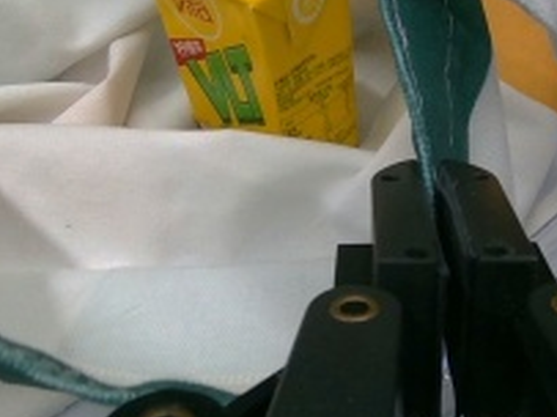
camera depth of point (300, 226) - 20.0 cm
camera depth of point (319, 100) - 21.7 cm
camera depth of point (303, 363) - 6.3 cm
